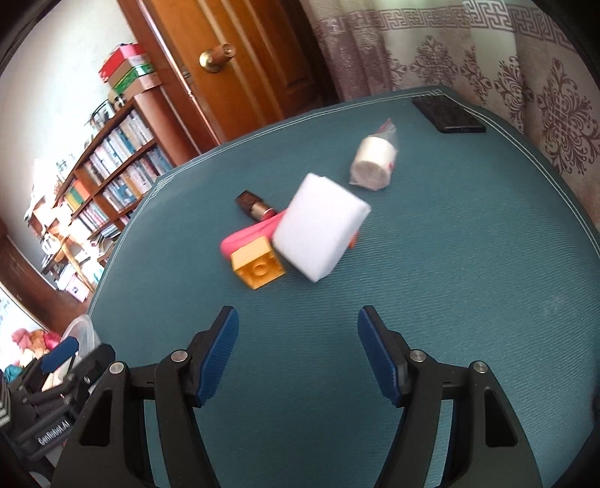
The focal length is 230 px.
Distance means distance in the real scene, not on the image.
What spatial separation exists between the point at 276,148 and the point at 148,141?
3.375 ft

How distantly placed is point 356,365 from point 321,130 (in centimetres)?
34.5

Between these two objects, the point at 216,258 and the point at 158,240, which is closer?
the point at 216,258

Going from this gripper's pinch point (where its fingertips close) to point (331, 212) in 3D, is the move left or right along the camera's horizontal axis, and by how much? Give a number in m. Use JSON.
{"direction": "right", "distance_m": 0.021}

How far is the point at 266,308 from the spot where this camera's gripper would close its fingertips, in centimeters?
5.1

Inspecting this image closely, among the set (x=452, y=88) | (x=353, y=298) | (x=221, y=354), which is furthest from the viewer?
(x=452, y=88)

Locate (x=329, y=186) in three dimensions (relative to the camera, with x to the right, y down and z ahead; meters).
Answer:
(0.021, -0.040, 0.139)

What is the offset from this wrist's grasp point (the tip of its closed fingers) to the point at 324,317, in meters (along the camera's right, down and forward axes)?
(0.019, 0.009, 0.022)

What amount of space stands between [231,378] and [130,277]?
0.260 metres

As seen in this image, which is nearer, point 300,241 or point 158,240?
point 300,241

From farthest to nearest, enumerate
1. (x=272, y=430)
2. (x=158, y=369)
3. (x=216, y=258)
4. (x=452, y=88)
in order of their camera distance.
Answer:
1. (x=452, y=88)
2. (x=216, y=258)
3. (x=272, y=430)
4. (x=158, y=369)

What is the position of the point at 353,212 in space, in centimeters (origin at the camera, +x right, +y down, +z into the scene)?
(3.4, -2.3, 13.4)

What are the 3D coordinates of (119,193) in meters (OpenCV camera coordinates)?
(-1.171, -0.383, 1.167)

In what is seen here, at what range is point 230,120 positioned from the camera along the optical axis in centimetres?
50.0

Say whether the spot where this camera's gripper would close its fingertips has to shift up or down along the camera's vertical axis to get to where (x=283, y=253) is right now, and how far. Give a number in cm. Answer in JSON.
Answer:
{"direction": "up", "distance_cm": 3.5}

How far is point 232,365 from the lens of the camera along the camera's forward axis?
0.497ft

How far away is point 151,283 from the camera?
0.253m

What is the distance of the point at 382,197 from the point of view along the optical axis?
200mm

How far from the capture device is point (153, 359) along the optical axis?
178 millimetres

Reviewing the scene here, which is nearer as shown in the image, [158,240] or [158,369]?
[158,369]

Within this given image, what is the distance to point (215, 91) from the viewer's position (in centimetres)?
43.8

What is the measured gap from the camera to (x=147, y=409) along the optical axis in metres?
0.143

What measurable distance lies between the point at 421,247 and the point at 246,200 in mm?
179

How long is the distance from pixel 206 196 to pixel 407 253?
0.997 feet

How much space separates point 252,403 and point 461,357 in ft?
0.444

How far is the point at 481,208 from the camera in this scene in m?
0.148

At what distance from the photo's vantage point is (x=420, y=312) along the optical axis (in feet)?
0.415
